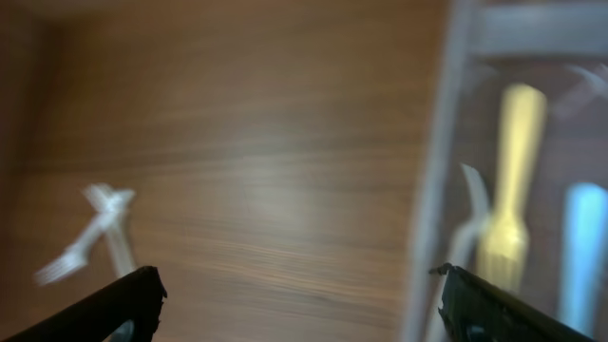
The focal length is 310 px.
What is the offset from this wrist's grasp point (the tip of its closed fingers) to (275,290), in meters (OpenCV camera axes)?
(-0.028, 0.085, 0.214)

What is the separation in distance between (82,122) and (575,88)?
0.609 meters

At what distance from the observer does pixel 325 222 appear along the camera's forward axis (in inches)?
11.92

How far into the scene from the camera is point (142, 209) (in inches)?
15.54

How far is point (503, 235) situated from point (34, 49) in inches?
29.98

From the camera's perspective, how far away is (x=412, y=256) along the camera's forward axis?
268 millimetres

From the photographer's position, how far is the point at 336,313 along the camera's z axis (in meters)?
0.284

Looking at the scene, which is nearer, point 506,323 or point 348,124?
point 506,323

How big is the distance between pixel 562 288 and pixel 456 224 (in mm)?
82

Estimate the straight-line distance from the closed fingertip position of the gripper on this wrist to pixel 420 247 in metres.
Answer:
0.202

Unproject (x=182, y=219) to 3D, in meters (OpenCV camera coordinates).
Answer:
(-0.145, 0.058, 0.368)

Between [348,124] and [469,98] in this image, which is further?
[348,124]

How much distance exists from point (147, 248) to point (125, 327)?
1.116 ft

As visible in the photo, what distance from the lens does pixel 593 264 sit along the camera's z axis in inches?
8.67

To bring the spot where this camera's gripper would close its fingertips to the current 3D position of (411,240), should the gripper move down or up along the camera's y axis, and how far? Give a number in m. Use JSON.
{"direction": "down", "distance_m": 0.027}

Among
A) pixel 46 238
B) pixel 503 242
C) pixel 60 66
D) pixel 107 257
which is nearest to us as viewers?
pixel 503 242

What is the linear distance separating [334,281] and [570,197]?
0.202 metres

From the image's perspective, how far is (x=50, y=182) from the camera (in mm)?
478

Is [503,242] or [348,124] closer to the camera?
[503,242]

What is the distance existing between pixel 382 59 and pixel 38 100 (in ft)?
1.925

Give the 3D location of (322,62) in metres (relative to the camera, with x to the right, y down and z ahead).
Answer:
(0.020, -0.119, 0.336)

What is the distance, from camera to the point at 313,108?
330 millimetres

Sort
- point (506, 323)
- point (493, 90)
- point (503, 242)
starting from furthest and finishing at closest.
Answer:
1. point (493, 90)
2. point (503, 242)
3. point (506, 323)

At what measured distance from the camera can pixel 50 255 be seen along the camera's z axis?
1.469 ft

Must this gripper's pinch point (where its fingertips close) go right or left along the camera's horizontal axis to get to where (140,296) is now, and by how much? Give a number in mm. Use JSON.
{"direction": "left", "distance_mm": 44}

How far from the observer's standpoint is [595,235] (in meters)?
0.222

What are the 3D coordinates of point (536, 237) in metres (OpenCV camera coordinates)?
(0.180, 0.051, 0.236)
